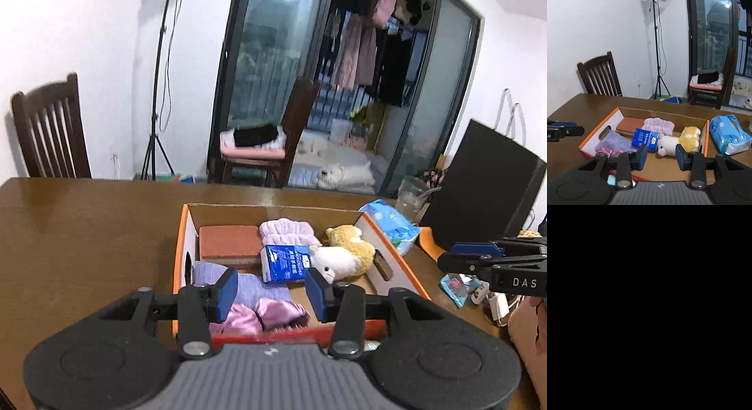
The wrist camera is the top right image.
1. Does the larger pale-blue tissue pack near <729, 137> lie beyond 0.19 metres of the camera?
Yes
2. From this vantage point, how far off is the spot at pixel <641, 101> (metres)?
Around 0.641 metres
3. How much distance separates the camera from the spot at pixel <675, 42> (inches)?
Around 62.4 inches
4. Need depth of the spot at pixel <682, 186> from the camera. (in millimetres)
Around 49 millimetres
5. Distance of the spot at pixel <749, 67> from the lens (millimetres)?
Around 2490 millimetres
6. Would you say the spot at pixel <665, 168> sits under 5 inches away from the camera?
No
